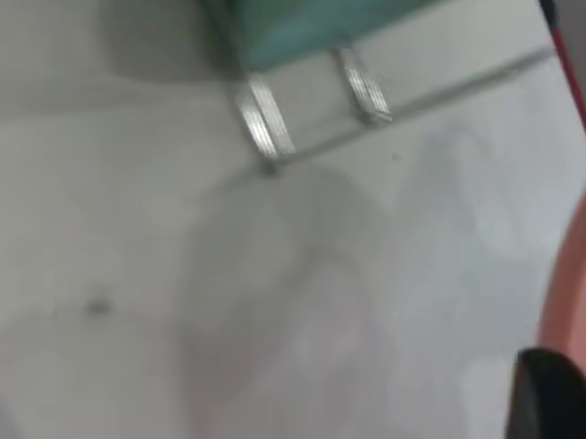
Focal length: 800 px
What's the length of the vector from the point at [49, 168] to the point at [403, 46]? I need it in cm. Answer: 24.7 cm.
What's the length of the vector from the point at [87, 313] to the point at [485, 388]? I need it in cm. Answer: 26.5 cm.
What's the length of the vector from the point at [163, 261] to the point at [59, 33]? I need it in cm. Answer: 8.0 cm.
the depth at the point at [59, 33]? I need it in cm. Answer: 25.6 cm.
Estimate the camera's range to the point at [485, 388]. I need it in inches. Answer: 17.2 in.
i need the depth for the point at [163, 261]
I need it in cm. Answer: 27.1 cm.
